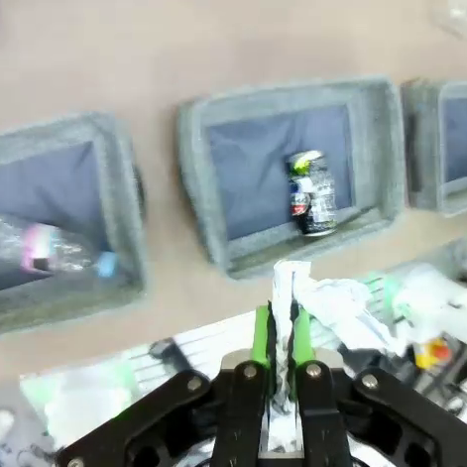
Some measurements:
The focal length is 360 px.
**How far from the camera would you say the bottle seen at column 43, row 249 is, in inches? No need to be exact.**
14 inches, roughly.

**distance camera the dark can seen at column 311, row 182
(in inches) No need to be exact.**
That's 19 inches.

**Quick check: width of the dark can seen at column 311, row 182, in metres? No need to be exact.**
About 0.06 metres, judging by the image.

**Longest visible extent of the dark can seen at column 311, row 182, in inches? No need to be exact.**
Estimated 4 inches.

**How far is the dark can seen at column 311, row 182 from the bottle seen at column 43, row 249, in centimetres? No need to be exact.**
roughly 35 centimetres

